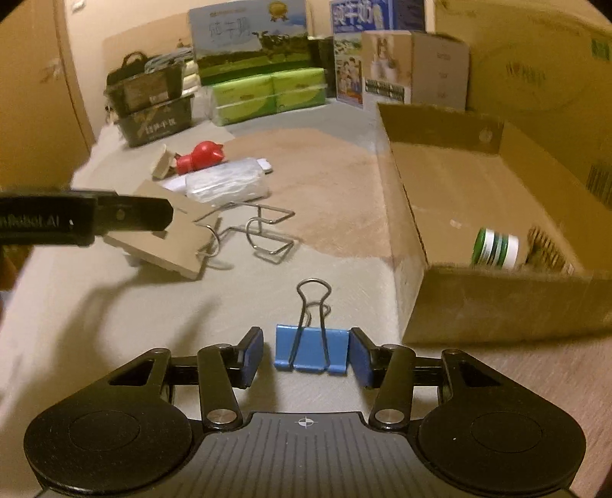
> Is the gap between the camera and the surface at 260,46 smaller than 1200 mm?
yep
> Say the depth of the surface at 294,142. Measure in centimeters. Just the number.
41.4
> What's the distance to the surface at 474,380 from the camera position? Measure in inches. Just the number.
2.8
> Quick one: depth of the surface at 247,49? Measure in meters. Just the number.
0.496
